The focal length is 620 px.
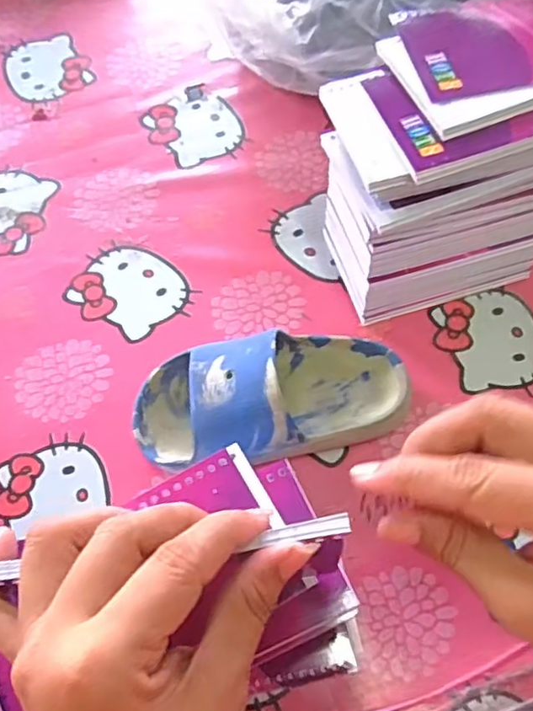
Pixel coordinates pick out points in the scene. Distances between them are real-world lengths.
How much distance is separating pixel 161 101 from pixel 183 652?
490mm

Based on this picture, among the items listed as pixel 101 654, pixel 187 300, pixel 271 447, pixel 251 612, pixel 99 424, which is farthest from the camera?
pixel 187 300

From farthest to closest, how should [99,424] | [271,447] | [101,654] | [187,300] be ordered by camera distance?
[187,300], [99,424], [271,447], [101,654]

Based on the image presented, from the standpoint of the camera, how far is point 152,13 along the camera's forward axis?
61.1 centimetres

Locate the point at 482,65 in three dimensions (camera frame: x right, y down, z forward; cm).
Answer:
(12.3, -16.2, 37.4)

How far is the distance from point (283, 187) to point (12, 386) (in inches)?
10.21

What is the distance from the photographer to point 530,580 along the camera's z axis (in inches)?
7.74

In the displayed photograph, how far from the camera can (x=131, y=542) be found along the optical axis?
0.641 ft

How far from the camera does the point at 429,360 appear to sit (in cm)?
43.5

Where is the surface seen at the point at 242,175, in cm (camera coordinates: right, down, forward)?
(-2.0, -14.1, 52.0)

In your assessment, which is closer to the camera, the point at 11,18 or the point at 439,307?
the point at 439,307

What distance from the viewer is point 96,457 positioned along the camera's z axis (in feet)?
1.334

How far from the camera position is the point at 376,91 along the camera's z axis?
14.91 inches

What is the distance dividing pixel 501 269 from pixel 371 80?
0.526ft

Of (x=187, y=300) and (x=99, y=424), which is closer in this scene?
(x=99, y=424)

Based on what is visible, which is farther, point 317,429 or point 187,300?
point 187,300

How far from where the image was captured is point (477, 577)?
206 mm

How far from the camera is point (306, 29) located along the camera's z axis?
17.70 inches

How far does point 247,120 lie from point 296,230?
0.407 feet

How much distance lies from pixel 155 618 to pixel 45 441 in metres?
0.268

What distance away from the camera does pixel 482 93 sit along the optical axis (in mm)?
366

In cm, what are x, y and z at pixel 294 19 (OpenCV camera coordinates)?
(1.9, -22.6, 45.3)

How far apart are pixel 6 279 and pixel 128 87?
0.214 meters
